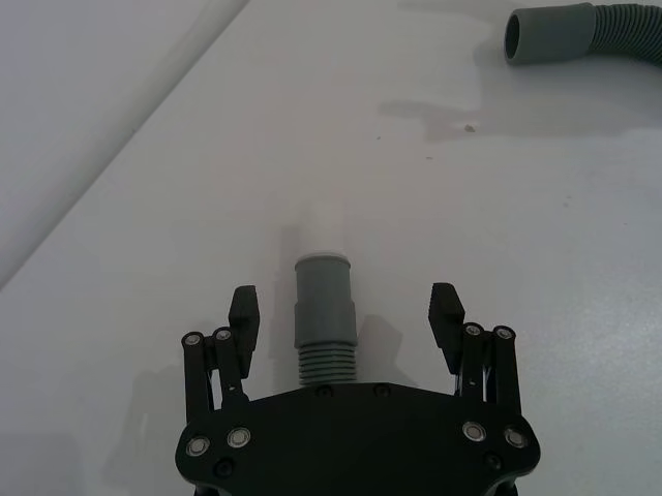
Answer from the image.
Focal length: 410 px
Where along the depth axis is the white tabletop at (516, 258), counting from the camera? Answer in millimeters.
193 mm.
Range to the point at (525, 207)? Answer in millimeters.
206 mm.
Estimate how far from the lens the point at (657, 192) is. Answer in millimeters.
206 mm.
